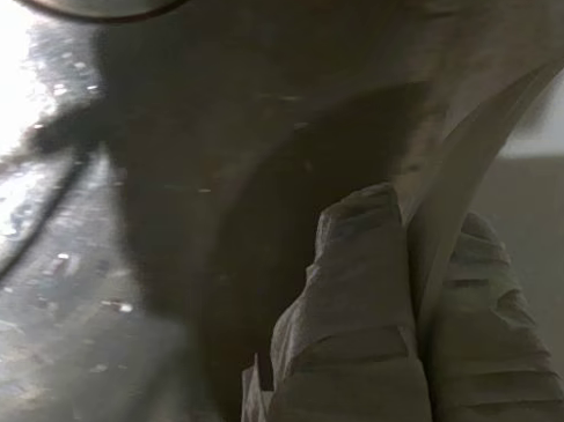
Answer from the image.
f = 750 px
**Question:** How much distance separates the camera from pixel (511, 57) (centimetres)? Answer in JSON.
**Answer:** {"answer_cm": 37.8}

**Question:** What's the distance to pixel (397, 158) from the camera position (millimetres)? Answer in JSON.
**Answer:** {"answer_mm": 377}

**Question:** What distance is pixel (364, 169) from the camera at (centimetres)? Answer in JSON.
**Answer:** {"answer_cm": 37.4}

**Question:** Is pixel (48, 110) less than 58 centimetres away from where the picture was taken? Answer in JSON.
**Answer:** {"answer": true}

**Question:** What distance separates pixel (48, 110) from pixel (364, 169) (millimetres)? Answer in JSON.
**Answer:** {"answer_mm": 150}

